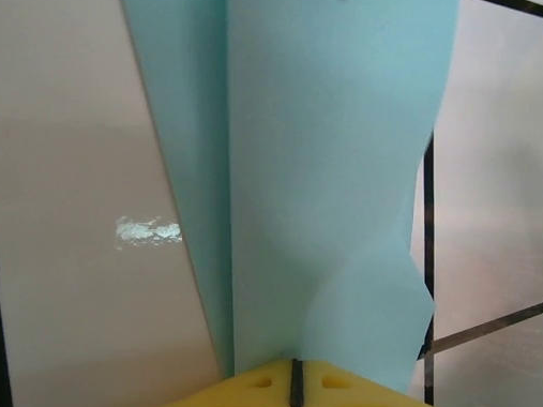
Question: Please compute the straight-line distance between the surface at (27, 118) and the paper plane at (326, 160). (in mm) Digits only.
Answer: 56

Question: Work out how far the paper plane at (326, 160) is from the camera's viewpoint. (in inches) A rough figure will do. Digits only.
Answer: 4

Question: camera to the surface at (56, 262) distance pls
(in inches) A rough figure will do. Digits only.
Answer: 3

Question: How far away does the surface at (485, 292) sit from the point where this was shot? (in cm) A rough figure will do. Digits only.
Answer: 13

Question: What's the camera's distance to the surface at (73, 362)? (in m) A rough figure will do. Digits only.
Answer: 0.07

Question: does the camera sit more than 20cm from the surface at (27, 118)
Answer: Nope.

